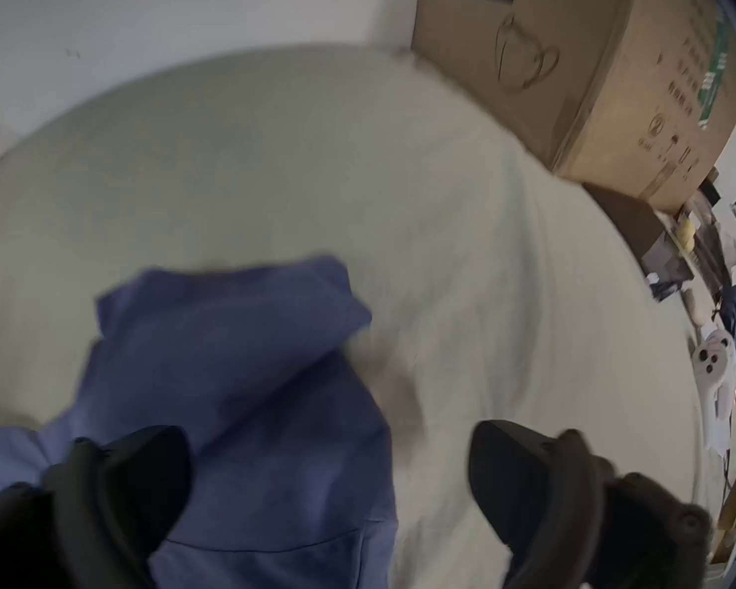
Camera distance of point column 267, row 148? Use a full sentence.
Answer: Point column 267, row 148 appears at a camera distance of 23.1 centimeters.
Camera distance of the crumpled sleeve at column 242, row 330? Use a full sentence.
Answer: The crumpled sleeve at column 242, row 330 appears at a camera distance of 12.5 centimeters.
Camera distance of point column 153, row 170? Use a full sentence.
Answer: Point column 153, row 170 appears at a camera distance of 20.4 centimeters.
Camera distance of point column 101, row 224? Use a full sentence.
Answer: Point column 101, row 224 appears at a camera distance of 16.4 centimeters.
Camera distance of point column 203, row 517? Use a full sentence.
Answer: Point column 203, row 517 appears at a camera distance of 8.6 centimeters.
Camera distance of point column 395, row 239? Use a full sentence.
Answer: Point column 395, row 239 appears at a camera distance of 18.7 centimeters.
